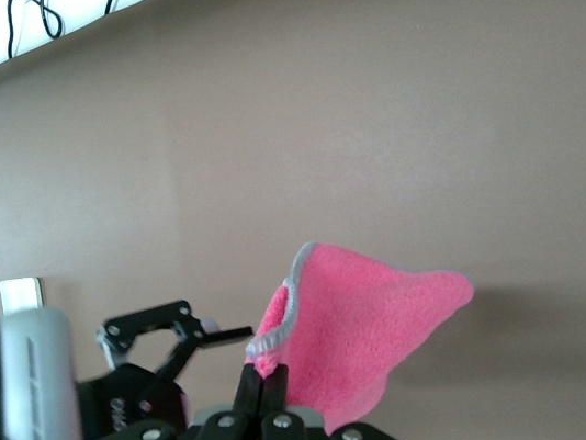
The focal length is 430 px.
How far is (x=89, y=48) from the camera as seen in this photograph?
0.729m

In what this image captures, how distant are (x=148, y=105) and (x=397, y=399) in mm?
564

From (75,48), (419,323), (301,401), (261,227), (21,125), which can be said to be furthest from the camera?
(21,125)

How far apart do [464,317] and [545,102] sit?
0.819ft

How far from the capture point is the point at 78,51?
0.741m

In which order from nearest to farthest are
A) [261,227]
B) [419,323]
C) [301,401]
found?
[301,401] → [419,323] → [261,227]

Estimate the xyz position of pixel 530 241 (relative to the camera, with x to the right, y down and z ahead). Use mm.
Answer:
(258, 24, 455)

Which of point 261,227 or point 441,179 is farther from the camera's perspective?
point 261,227

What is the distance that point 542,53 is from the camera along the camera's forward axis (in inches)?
17.61

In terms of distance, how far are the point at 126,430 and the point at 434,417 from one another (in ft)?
1.587

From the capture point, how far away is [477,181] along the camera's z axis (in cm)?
47.7

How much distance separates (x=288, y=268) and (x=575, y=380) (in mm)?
354

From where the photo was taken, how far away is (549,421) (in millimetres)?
450

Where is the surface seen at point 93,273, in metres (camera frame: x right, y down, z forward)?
(-0.351, 0.095, 0.744)

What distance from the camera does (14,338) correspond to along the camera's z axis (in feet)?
0.739

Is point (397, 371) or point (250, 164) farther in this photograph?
point (250, 164)

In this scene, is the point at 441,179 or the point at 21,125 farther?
the point at 21,125

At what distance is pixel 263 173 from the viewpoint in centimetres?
59.3

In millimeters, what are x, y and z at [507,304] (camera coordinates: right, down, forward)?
(239, 94, 466)

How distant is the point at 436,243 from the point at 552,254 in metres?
0.120

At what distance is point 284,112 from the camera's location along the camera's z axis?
0.577 meters

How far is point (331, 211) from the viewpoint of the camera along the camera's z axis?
21.74 inches

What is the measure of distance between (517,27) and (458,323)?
0.331 m
